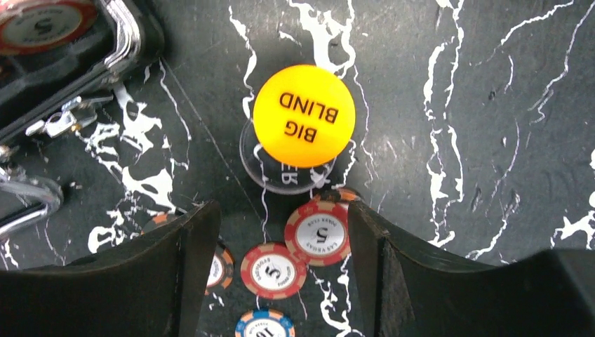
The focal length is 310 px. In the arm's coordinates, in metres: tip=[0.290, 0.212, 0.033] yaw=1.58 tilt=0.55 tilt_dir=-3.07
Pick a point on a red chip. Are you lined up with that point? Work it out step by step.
Red chip: pixel (316, 234)
Where the gripper would land: (284, 192)
Gap right in the image ≈ 0.018 m
Gap up in the image ≈ -0.021 m
Image right, in the arm's axes = (cos(yaw), sin(yaw)) = (cos(1.58), sin(1.58)) = (-0.009, 1.000)
Image up, in the arm's axes = (-sin(yaw), cos(yaw)) = (-1.000, -0.009)
Move = gap right × image right + gap up × image up = 0.018 × (-0.009, 1.000) + (-0.021) × (-1.000, -0.009) = (0.021, 0.018) m
Target = tip + move = (0.290, 0.212) + (0.021, 0.018) = (0.311, 0.230) m
Length of the move = √(0.021² + 0.018²) = 0.028 m
Lined up (within 0.02 m)? 0.028 ≥ 0.02, so no
